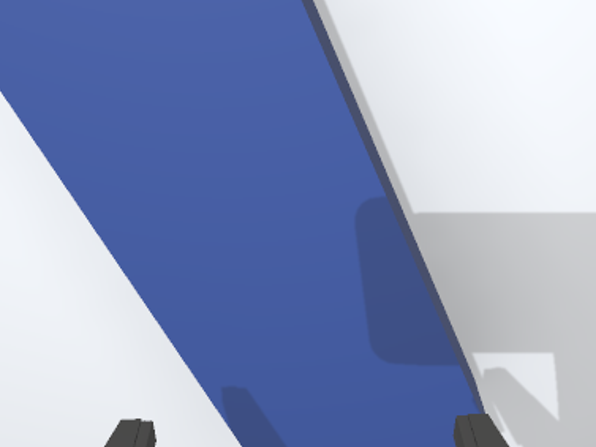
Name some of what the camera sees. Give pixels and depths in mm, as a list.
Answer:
- block (236, 190): 140 mm

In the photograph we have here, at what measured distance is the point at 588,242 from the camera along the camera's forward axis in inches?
7.00

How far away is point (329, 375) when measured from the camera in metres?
0.159

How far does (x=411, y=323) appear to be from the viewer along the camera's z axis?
0.499 ft

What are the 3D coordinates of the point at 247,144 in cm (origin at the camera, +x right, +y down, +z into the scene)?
(-1.0, -1.5, 13.5)

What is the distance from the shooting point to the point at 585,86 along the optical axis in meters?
0.161

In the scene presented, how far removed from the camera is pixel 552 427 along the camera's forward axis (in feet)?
0.672

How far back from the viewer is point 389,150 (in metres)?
0.168

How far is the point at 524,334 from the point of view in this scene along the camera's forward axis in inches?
7.50

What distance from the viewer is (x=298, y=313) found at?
0.498 ft

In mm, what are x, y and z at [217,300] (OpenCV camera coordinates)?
(-18, 17, 151)
